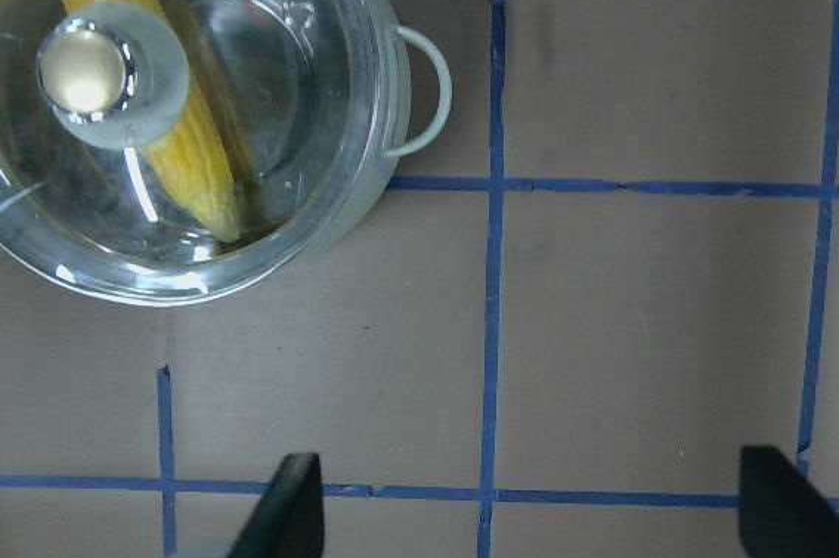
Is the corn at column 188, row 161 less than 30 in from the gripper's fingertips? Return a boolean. True
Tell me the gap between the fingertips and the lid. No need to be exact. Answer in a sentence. The gap between the jaw tips and the lid is about 10 in.
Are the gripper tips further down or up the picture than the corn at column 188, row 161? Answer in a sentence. The gripper tips are further down in the picture.
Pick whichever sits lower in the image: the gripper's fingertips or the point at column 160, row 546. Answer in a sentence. The point at column 160, row 546 is lower in the image.
